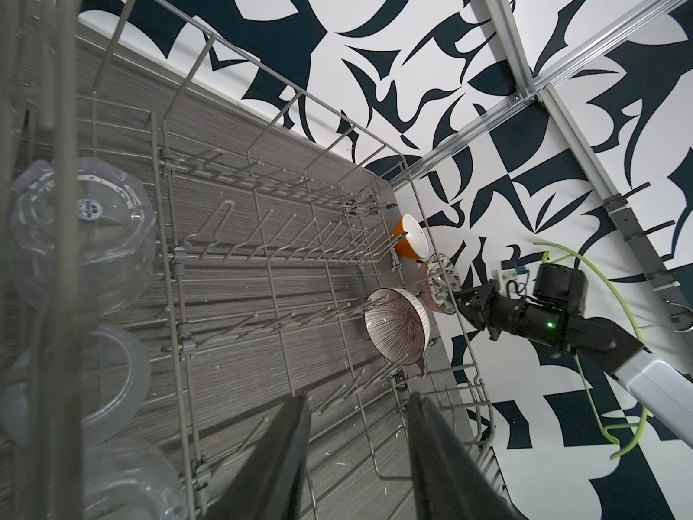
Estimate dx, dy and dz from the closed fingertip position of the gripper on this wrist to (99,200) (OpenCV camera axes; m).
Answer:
(-0.153, -0.082, 0.083)

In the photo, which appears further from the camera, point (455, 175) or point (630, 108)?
point (455, 175)

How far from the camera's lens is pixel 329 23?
1.526ft

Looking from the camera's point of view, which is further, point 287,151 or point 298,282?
point 287,151

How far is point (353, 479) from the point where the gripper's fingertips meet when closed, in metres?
0.38

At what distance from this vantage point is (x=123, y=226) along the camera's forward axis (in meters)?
0.19

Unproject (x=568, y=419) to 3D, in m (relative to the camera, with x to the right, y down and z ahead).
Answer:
(0.491, 0.329, 0.638)

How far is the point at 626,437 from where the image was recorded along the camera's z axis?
57.8 cm

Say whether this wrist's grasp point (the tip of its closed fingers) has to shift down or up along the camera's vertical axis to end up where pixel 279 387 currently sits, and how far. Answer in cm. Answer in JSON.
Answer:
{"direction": "down", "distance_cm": 10.1}

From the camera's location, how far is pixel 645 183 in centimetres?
57.9

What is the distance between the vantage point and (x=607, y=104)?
624mm

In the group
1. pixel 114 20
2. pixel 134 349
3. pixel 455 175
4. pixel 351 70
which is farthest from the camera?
pixel 455 175

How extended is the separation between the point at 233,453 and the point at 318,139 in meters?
0.59

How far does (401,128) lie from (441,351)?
0.54 metres

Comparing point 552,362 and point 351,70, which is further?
point 552,362

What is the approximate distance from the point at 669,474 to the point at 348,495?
627 mm

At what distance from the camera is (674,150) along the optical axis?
55.4cm

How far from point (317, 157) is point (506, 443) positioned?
78.3 centimetres

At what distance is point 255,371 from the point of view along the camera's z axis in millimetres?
354

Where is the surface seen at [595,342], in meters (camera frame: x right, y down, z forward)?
(0.338, 0.104, 0.388)

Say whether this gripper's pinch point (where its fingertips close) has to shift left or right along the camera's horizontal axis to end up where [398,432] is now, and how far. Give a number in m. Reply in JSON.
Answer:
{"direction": "right", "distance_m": 0.086}

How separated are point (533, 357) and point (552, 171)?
1.378 feet

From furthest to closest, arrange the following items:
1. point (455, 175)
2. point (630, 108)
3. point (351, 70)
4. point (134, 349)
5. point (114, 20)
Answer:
point (455, 175), point (630, 108), point (351, 70), point (114, 20), point (134, 349)

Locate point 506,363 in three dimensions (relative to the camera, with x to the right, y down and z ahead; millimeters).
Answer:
(400, 239, 721)

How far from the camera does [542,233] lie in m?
0.69

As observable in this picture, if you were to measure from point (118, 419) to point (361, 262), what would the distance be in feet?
1.44

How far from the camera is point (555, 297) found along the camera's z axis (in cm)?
44.8
